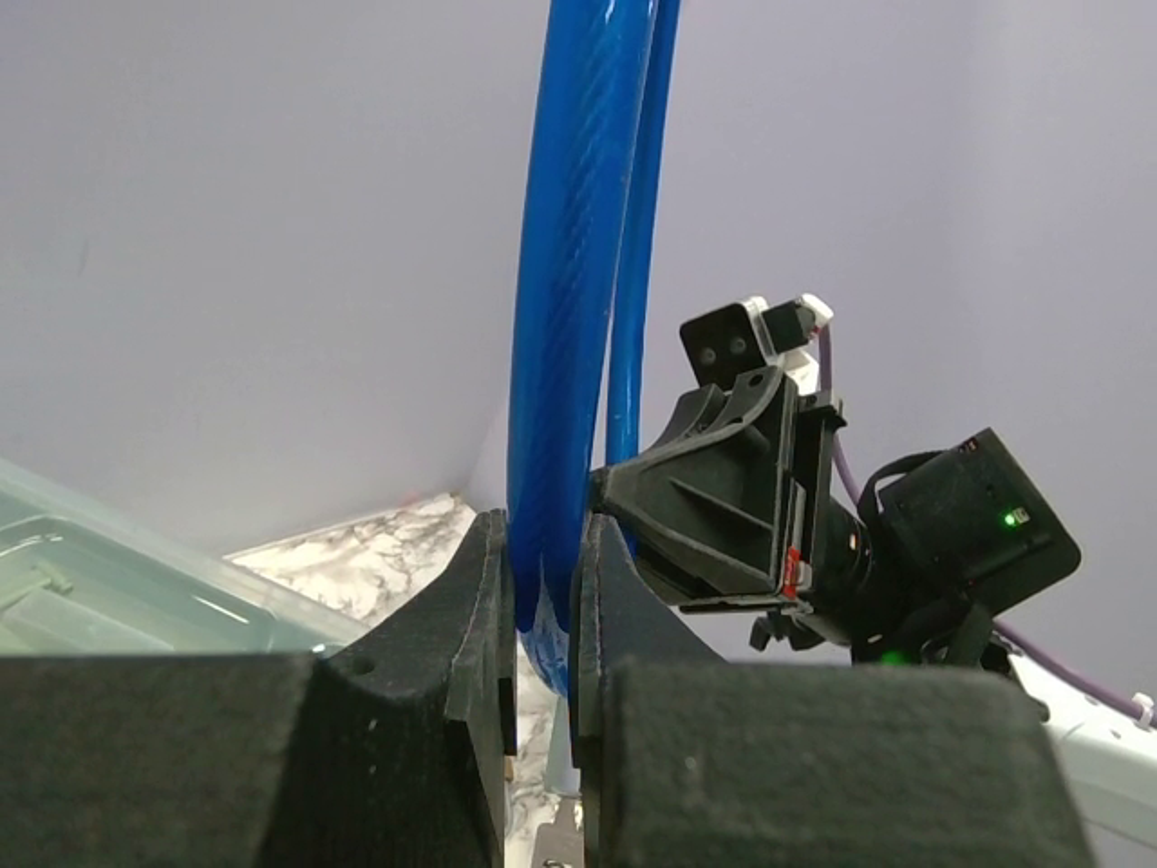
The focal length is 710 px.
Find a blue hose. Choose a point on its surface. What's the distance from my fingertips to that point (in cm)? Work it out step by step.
Where the fingertips would meet: at (552, 532), depth ≈ 14.9 cm
Blue hose: at (597, 37), depth ≈ 8.3 cm
Forward = object depth - fingertip depth = 8.3 - 14.9 = -6.6 cm
Right of the fingertips ≈ 0.8 cm
Down from the fingertips ≈ -6.7 cm
Distance = √(forward² + right² + down²) = √((-6.6)² + 0.8² + (-6.7)²) = 9.4 cm
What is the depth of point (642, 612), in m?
0.09
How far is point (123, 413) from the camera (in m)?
0.57
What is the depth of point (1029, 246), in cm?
63.6
